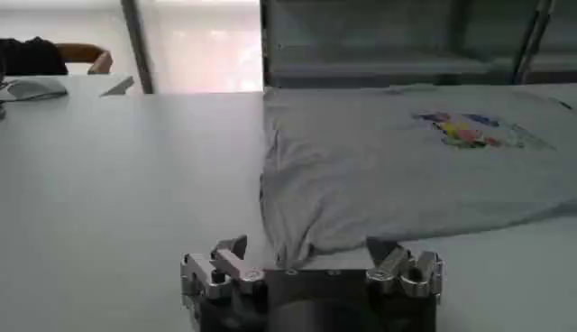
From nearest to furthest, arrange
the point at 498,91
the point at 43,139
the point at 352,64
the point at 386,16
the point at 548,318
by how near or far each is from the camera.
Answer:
the point at 548,318, the point at 43,139, the point at 498,91, the point at 352,64, the point at 386,16

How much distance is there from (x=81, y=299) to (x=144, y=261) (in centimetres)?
4.7

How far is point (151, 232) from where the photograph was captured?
270mm

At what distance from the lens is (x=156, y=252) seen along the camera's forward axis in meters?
0.249

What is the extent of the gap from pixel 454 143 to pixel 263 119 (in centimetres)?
29.6

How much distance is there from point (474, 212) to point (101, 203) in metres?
0.374

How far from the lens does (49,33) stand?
62.16 inches

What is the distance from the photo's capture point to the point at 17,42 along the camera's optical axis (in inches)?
53.24

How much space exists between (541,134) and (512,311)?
36.7 centimetres

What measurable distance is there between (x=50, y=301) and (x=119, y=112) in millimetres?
416

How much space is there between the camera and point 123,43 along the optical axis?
1620 mm

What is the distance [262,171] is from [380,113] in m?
0.281

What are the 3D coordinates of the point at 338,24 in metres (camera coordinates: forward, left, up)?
(1.409, -0.233, 0.689)

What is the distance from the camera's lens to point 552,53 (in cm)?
133.2

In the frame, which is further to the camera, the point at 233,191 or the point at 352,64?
the point at 352,64

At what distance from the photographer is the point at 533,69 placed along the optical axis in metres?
1.197

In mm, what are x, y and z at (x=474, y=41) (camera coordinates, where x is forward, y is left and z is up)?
(1375, -863, 595)

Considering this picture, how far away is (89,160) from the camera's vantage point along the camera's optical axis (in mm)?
389

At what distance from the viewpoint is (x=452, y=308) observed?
202 millimetres

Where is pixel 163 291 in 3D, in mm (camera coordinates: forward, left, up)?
(215, 92, -89)

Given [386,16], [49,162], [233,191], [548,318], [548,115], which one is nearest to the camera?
[548,318]

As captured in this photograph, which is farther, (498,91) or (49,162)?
(498,91)
